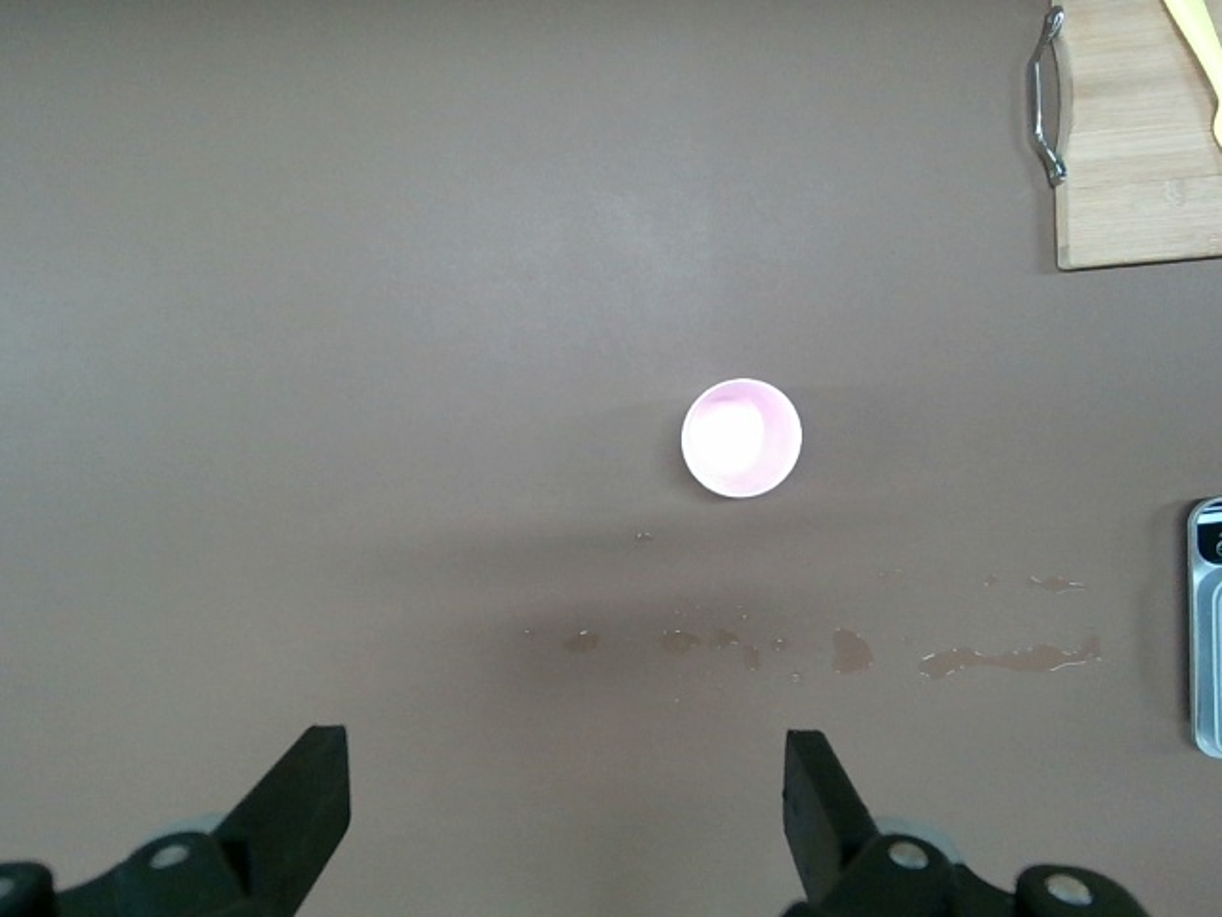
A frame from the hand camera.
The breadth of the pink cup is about 0.08 m.
